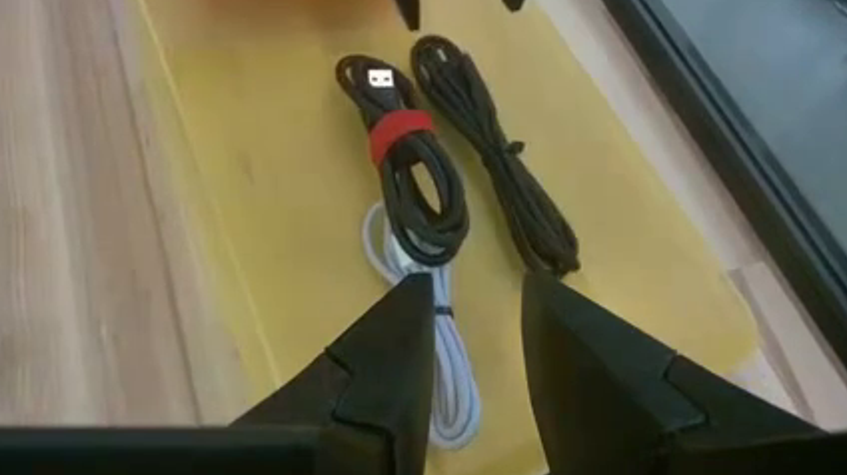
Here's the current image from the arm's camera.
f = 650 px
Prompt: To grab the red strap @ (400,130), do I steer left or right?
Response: left

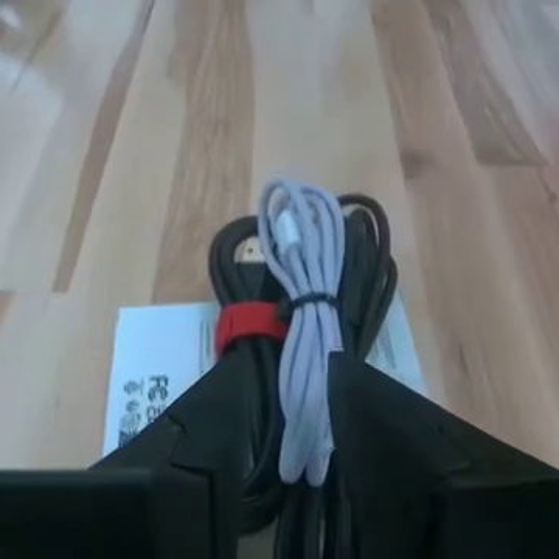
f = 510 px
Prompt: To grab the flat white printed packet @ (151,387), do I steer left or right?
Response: left

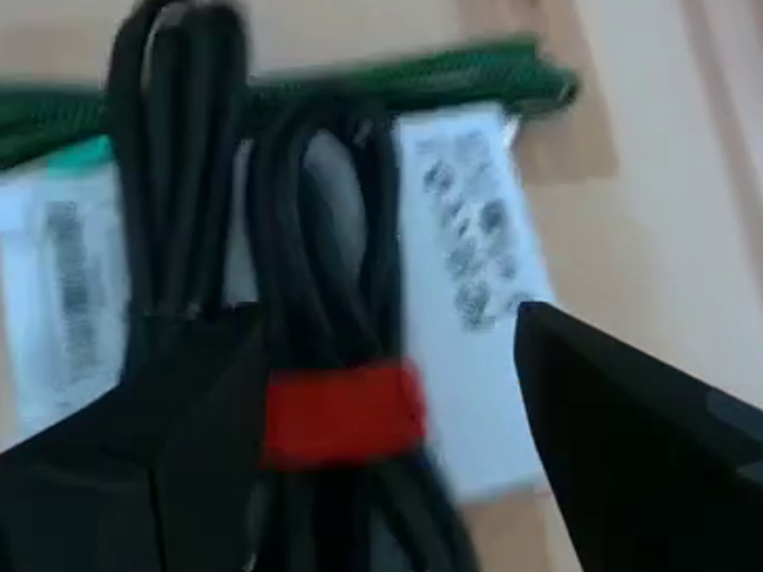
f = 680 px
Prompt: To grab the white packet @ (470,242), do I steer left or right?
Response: right

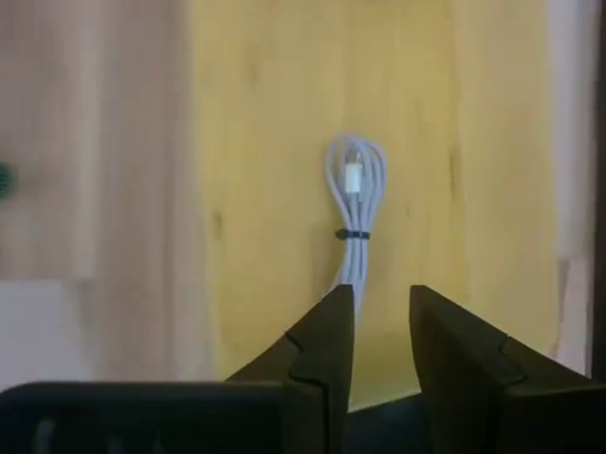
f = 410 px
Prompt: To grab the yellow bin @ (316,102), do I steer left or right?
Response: left

